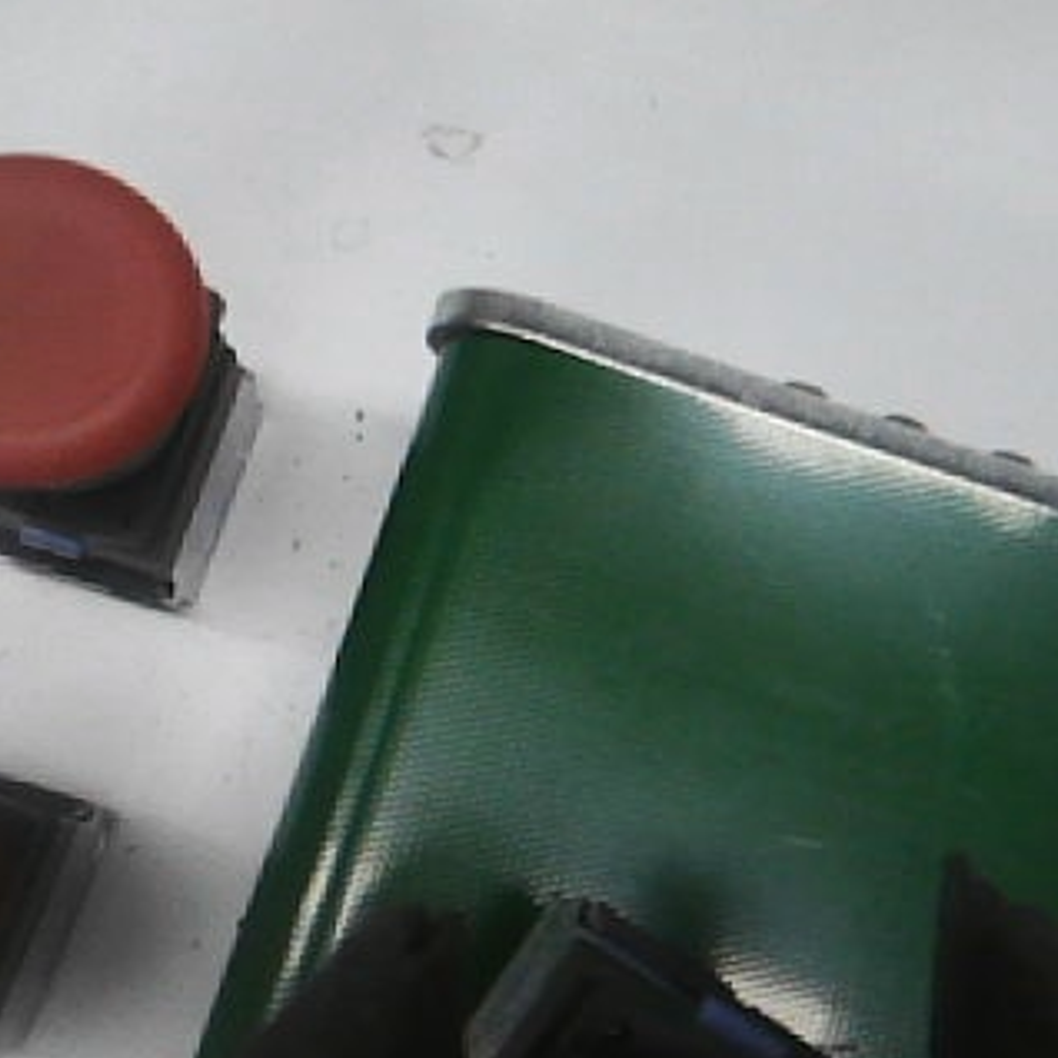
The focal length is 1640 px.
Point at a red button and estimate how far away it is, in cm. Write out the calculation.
Location: (28, 301)
Edge pixels: (29, 158), (29, 487)
Apparent size = 487 - 158 = 329 px
Actual size ≈ 3.7 cm
Distance from the camera = focal length × actual size / apparent size = 1640 × 3.7 / 329 = 18.4 cm
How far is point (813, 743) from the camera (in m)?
0.193
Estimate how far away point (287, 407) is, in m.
0.260
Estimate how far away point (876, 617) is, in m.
0.196
